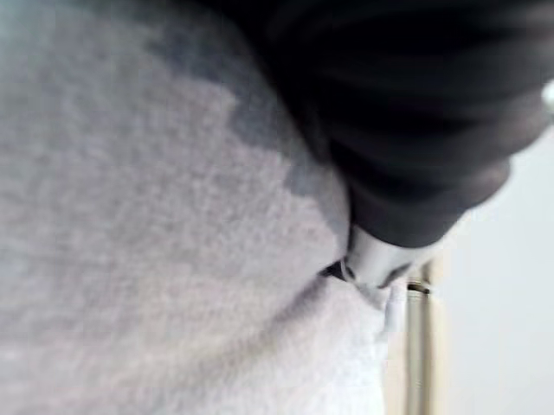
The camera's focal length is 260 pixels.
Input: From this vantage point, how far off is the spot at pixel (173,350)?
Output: ~6.1cm
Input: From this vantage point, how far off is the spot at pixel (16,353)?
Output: ~4.3cm
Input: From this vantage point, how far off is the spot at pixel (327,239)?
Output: ~7.6cm
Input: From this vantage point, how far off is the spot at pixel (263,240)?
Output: ~6.7cm
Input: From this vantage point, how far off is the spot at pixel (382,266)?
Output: ~8.0cm
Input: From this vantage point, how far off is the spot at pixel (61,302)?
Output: ~4.6cm
